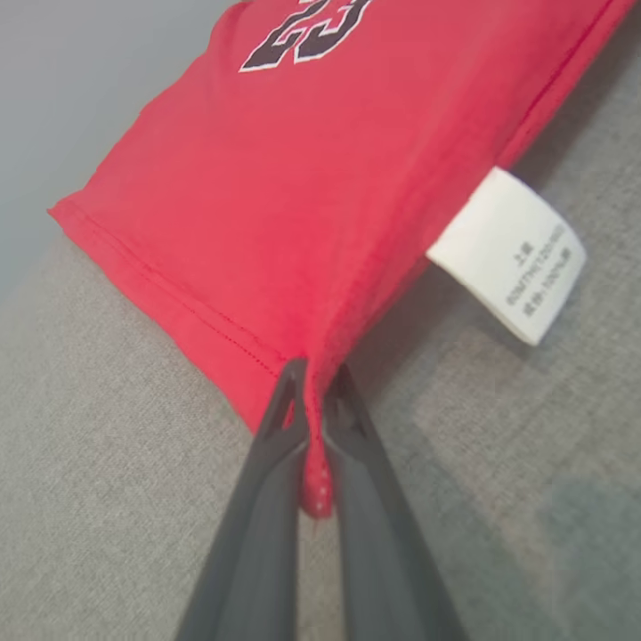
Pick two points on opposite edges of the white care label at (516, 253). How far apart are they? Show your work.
True size ≈ 2.5 cm
Endpoints: (478, 298), (554, 211)
Size in the image = √((554 − 478)² + (298 − 211)²) = 116 px
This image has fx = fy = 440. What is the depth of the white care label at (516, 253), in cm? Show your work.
Depth = focal length × true size / size in the image = 440 × 2.5 / 116 = 9.5 cm
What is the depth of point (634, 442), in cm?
9.8
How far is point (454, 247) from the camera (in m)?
0.095
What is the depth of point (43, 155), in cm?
46.9
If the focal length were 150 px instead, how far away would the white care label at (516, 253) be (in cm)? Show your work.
Depth = focal length × true size / size in the image = 150 × 2.5 / 116 = 3.2 cm
